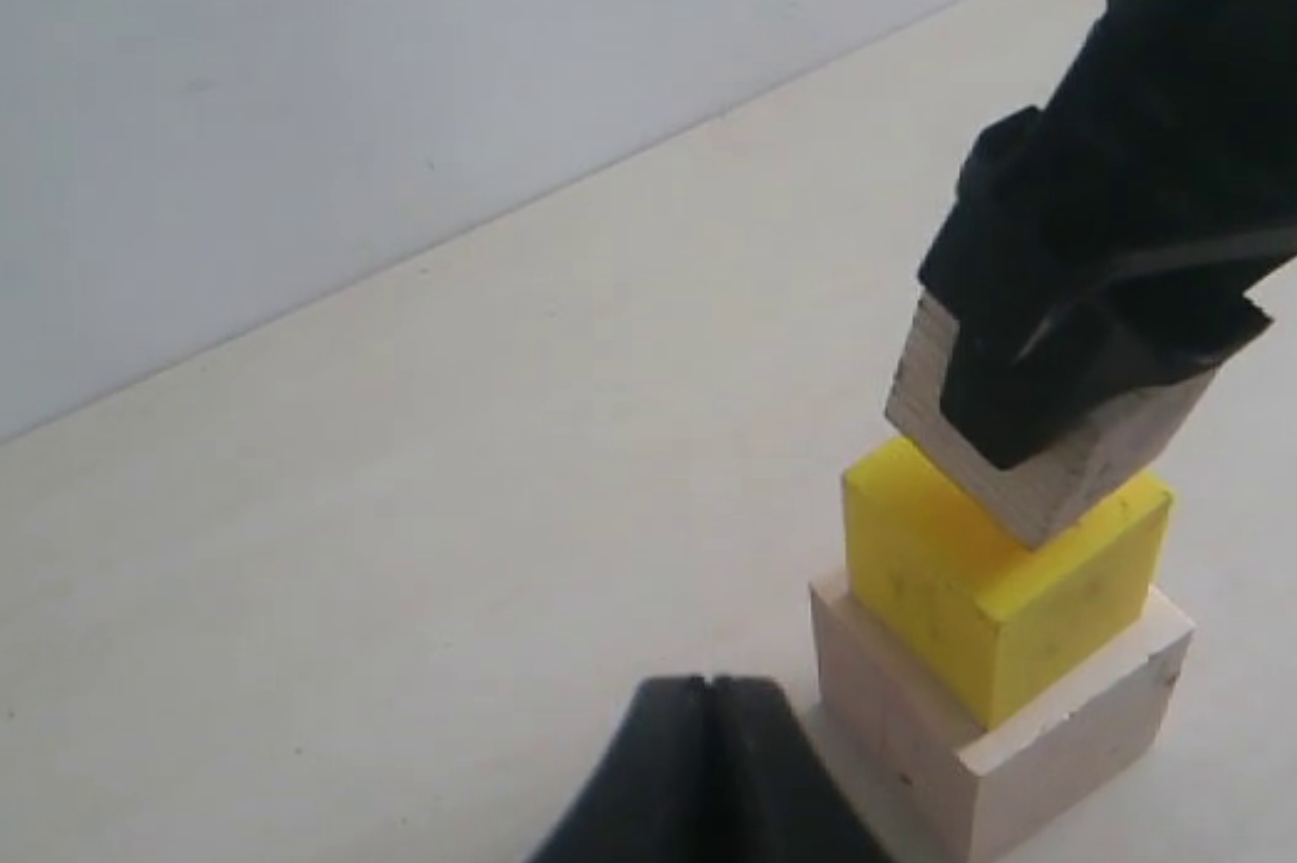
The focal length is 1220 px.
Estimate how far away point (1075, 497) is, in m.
0.27
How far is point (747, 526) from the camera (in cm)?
48.2
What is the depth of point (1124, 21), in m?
0.19
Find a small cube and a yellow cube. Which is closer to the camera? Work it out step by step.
Small cube: pixel (985, 784), depth ≈ 33.4 cm
Yellow cube: pixel (1000, 616), depth ≈ 29.2 cm
Compare the depths: 29.2 < 33.4
Answer: yellow cube
